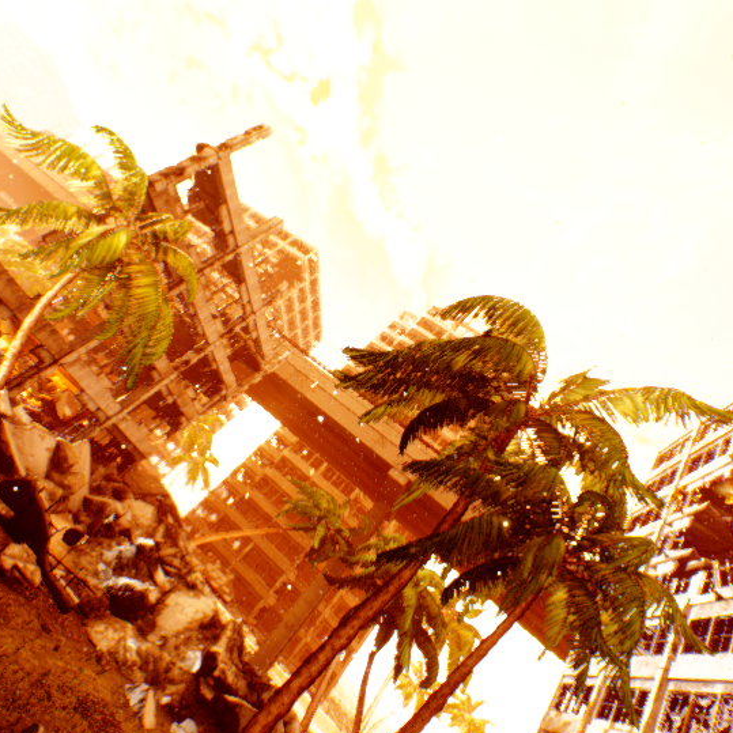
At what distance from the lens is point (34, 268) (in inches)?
1781

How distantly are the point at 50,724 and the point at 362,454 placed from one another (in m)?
32.7

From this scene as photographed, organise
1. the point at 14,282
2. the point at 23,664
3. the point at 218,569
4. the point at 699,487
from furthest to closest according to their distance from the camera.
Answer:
the point at 218,569, the point at 699,487, the point at 14,282, the point at 23,664

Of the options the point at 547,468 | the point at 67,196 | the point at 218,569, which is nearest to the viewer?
the point at 547,468

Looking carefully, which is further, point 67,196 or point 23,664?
point 67,196

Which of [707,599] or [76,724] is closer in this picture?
[76,724]

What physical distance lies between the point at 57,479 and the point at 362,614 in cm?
1393

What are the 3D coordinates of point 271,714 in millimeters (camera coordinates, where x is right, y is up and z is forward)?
(-1723, -6299, 8220)

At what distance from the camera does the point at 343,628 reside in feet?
28.7

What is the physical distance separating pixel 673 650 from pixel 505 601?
59.1 feet

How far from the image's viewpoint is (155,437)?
65960 millimetres

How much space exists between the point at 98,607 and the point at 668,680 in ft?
68.7

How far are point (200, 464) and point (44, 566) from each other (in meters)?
33.5

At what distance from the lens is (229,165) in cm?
1843

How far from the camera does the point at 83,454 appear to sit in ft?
64.6

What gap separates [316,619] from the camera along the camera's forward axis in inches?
1942

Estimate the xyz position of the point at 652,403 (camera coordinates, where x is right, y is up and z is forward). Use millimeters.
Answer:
(6212, -780, 9397)

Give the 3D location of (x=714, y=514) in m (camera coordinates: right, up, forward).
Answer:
(18.52, -7.83, 23.19)

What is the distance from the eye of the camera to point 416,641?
25.4 metres

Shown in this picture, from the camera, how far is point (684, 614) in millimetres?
19063

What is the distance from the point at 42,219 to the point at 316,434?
35.5 meters

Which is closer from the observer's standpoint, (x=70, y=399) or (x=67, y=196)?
(x=67, y=196)

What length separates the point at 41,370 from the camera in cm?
1728
